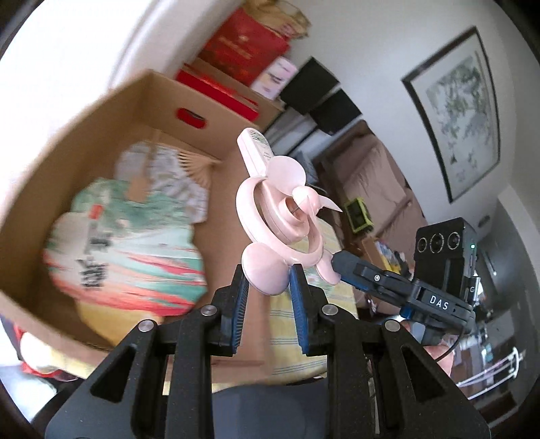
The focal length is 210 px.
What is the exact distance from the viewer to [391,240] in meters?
1.47

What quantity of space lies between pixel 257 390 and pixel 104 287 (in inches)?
7.97

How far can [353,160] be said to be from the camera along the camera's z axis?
43.37 inches

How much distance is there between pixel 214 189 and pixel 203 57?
472 millimetres

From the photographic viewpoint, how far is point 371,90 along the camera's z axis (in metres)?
0.93

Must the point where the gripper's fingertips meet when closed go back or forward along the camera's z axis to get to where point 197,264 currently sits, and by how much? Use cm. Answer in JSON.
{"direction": "forward", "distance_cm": 11.2}

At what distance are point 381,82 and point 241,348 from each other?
4.388 ft

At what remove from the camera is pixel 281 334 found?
11.33 inches

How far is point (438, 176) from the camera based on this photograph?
4.696ft

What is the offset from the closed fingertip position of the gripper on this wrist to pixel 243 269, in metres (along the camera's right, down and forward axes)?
(-0.013, -0.008, -0.027)

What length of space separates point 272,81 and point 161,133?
0.47 m

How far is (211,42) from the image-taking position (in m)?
0.44

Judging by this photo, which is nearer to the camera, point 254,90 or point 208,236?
point 208,236

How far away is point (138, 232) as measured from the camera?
0.21 m

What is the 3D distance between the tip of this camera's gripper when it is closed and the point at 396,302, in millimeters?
108

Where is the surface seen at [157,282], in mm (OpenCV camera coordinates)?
(-122, 71, 196)

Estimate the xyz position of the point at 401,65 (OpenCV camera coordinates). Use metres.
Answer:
(0.769, -0.880, 0.777)

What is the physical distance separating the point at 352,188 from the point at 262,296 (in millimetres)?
1035

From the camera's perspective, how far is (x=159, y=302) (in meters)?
0.19

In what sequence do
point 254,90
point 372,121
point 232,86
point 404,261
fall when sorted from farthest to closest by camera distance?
1. point 404,261
2. point 372,121
3. point 254,90
4. point 232,86

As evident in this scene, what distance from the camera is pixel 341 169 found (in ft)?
3.77

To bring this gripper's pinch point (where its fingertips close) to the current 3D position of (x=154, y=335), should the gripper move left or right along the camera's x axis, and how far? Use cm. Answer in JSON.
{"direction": "left", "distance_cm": 4.2}

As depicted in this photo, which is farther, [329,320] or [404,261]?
[404,261]

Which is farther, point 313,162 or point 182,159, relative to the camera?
point 313,162

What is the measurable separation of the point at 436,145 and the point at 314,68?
4.262 ft

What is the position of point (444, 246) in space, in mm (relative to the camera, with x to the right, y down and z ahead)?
(183, 30, 158)

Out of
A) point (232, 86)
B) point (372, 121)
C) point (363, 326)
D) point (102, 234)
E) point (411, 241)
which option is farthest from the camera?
point (411, 241)
